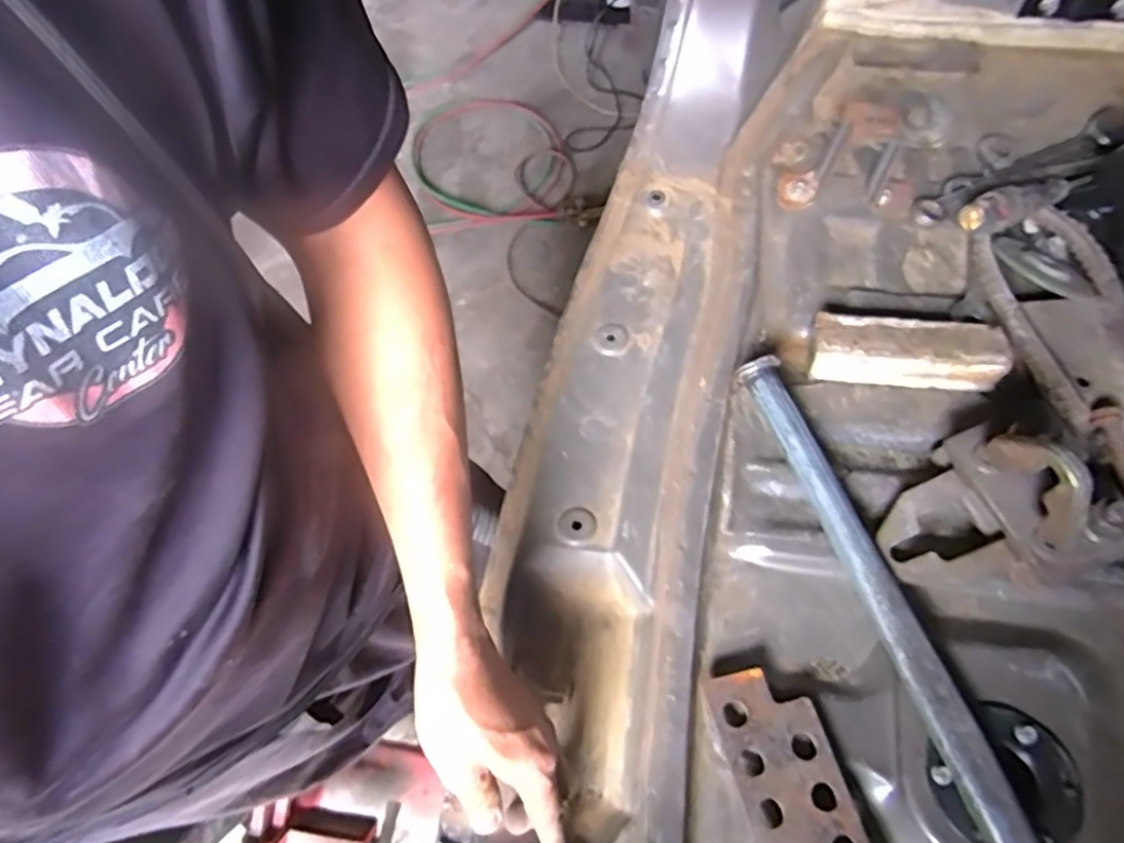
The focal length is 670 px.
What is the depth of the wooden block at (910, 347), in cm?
55.6
